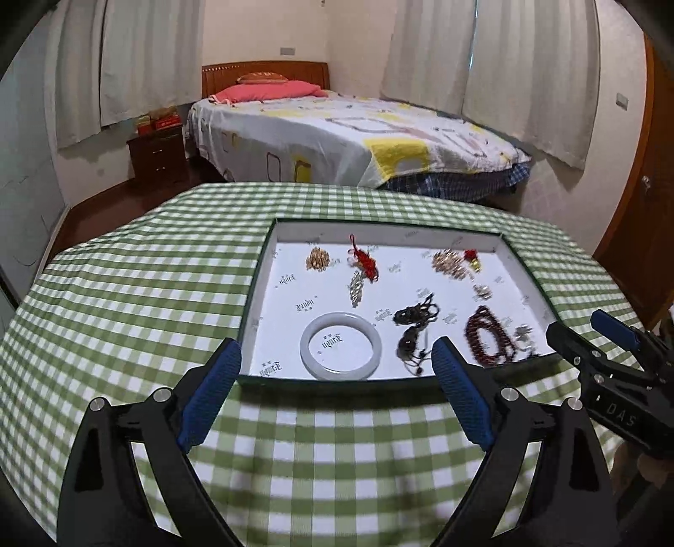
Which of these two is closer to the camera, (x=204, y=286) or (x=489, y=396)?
(x=489, y=396)

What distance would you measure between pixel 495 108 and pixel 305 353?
72.47 inches

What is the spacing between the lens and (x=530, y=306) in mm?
265

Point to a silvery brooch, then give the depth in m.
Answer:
[356,288], 0.278 m

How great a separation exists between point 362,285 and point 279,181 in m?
0.663

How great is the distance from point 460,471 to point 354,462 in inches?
3.28

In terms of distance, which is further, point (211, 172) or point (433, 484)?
point (211, 172)

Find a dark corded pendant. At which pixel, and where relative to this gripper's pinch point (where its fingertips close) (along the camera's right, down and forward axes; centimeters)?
(411, 333), offset (6.7, 2.1, 9.2)

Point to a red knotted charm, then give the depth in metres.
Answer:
(367, 261), 0.296 metres

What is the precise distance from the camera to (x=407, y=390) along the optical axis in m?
0.183

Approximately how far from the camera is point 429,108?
158.7 centimetres

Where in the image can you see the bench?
(127, 295)

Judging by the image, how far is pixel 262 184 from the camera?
523 mm

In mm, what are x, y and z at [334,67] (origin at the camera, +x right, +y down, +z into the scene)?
(-29, -2203, 2169)

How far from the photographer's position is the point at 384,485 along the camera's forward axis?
0.133m

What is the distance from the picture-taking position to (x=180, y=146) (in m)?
1.572

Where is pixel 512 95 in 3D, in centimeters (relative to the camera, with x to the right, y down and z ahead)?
(108.9, -109.6, 105.6)

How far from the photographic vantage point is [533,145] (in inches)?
44.91

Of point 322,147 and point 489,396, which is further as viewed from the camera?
point 322,147

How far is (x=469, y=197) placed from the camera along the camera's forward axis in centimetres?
95.1

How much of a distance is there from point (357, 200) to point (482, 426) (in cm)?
45.9

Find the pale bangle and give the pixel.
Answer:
[341,345]
